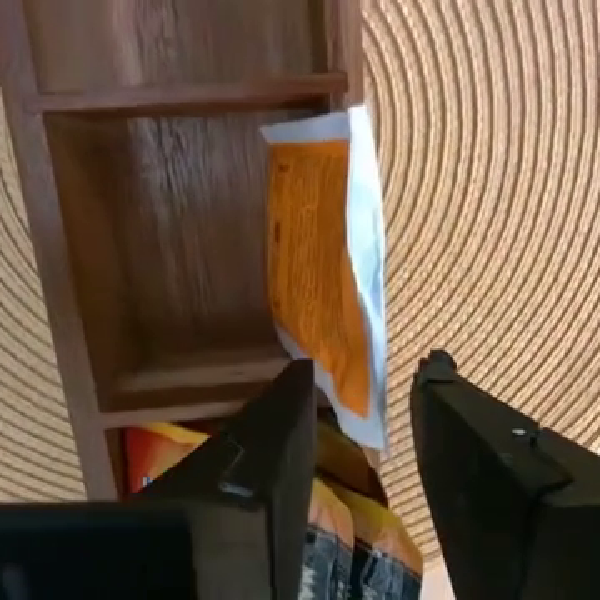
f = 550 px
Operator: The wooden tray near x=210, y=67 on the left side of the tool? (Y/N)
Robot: Y
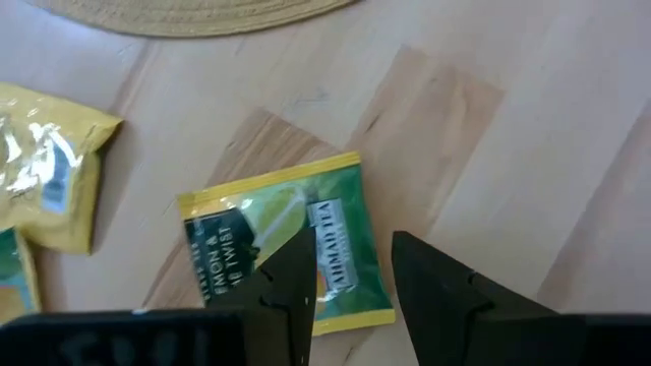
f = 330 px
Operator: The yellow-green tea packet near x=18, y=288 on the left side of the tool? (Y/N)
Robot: Y
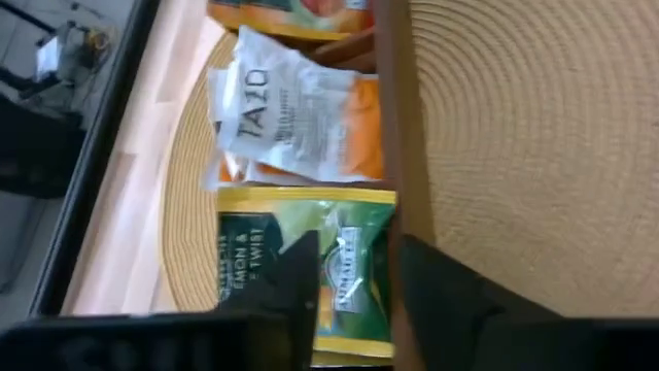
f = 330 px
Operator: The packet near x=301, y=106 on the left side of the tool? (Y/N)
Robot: Y
